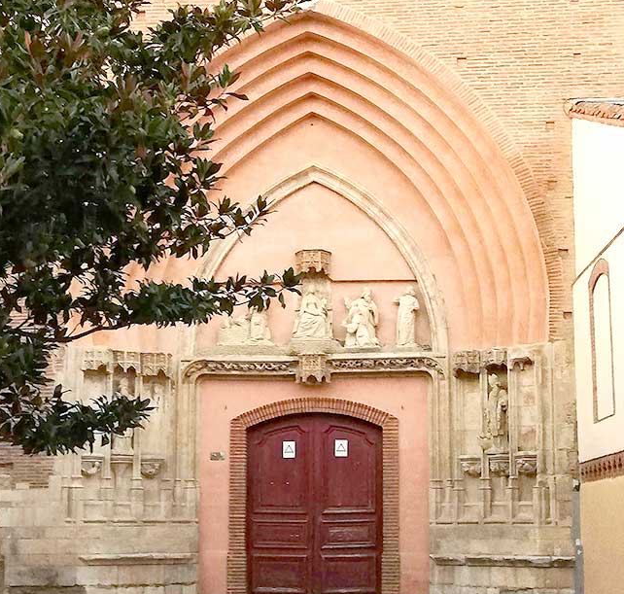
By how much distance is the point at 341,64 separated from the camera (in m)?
13.9

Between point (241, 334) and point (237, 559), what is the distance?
106 inches

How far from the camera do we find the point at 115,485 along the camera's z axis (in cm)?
1311

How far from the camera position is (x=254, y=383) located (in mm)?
14014

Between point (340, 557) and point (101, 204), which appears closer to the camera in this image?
point (101, 204)

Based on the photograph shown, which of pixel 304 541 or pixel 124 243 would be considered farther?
pixel 304 541

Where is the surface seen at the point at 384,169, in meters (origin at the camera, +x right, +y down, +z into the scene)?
(0.90, -1.58, 14.25)

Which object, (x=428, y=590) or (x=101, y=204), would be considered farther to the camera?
(x=428, y=590)

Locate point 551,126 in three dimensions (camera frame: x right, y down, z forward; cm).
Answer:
(273, -194, 1310)

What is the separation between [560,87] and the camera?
43.1 ft

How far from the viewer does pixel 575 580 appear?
40.1ft

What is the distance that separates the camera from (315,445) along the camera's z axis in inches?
549

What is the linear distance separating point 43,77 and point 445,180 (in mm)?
8604

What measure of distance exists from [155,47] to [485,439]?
7326mm

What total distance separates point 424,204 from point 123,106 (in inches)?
334

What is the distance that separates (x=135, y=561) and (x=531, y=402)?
478 centimetres

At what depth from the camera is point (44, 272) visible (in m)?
6.64

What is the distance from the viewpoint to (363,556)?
1365cm

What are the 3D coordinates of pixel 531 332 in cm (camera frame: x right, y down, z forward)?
(248, 41, 1301)

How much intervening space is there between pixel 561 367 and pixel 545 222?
1.65 meters

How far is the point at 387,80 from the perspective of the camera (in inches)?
543
